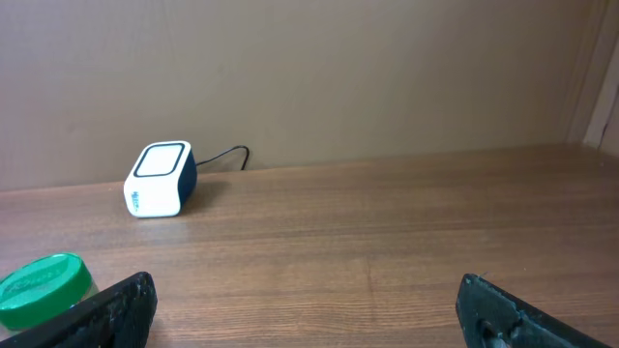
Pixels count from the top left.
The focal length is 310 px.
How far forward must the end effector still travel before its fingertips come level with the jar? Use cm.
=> ~12.0 centimeters
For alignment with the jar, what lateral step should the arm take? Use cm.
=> Left: 21.1 centimeters
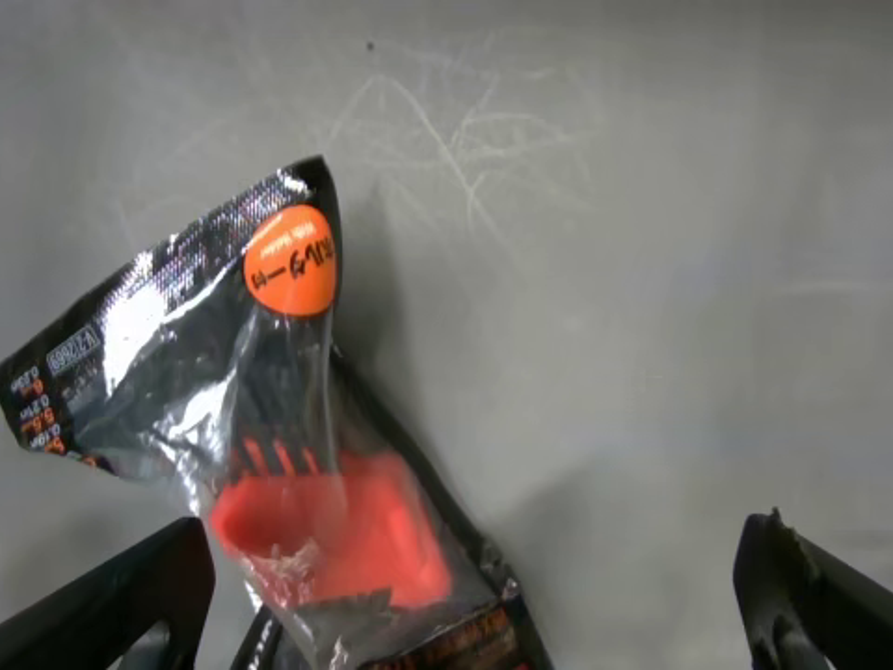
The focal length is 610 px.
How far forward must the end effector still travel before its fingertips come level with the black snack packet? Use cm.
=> ~1.9 centimeters
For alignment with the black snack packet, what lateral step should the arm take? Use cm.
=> Left: 5.0 centimeters
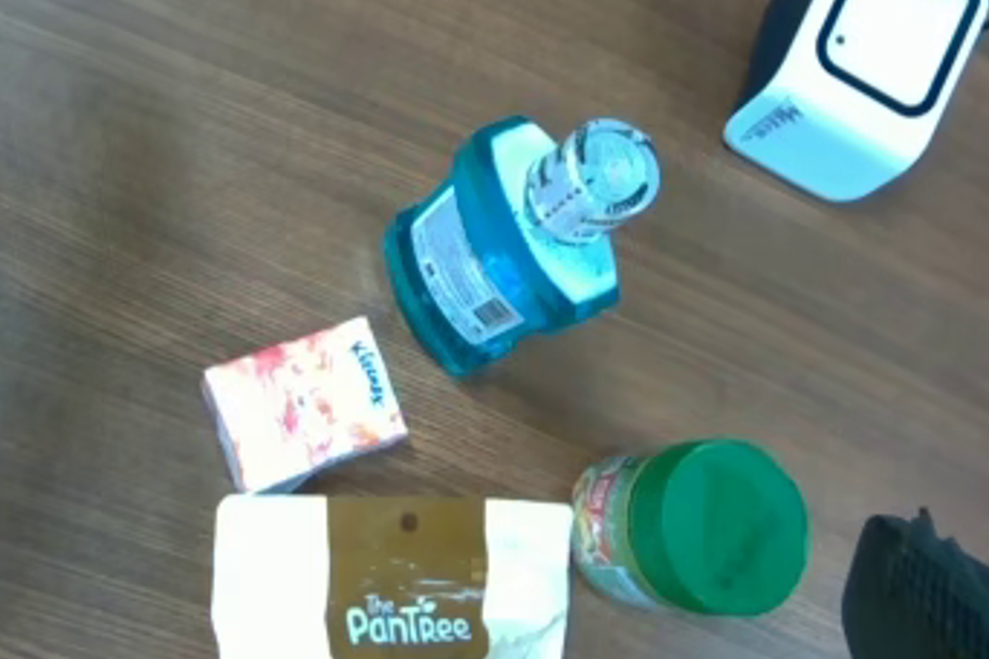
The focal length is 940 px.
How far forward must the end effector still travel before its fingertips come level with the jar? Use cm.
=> ~19.7 centimeters
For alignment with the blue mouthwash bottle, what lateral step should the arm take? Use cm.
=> Right: 4.1 centimeters
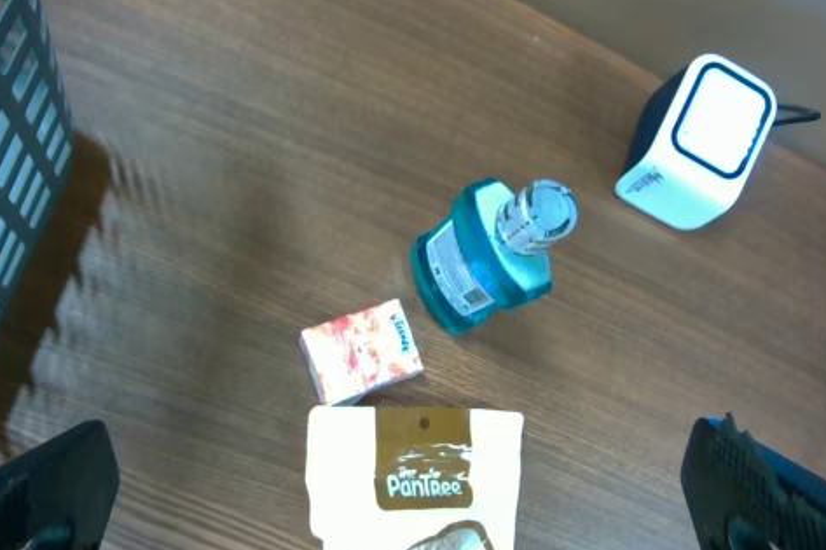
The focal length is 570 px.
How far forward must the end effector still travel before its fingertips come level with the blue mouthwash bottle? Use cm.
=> ~21.5 centimeters
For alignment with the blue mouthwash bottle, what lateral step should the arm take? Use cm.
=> Right: 4.4 centimeters
